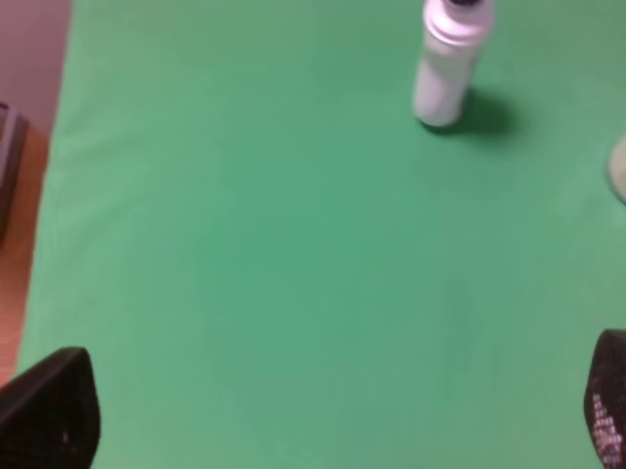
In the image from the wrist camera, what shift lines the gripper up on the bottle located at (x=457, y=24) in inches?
right by 3.0 / up by 2.1
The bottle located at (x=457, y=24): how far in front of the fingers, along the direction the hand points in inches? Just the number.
10.1
